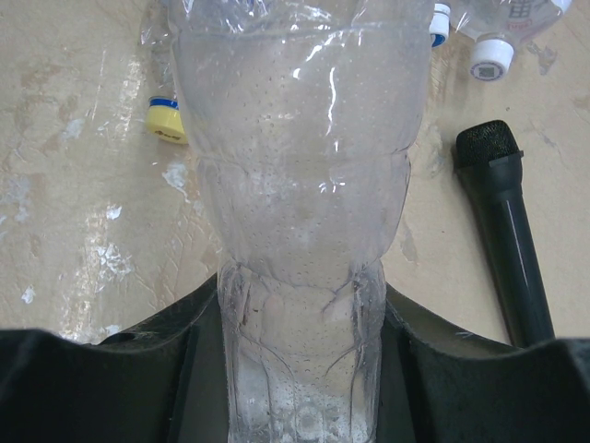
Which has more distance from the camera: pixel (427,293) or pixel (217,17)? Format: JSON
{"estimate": "pixel (427,293)"}
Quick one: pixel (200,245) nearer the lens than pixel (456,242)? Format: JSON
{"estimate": true}
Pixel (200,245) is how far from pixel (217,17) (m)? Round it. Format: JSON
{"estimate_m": 0.20}
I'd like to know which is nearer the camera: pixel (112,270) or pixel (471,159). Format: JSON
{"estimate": "pixel (112,270)"}
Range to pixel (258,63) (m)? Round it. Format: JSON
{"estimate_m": 0.06}
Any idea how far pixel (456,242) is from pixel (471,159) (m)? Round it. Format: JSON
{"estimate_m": 0.07}
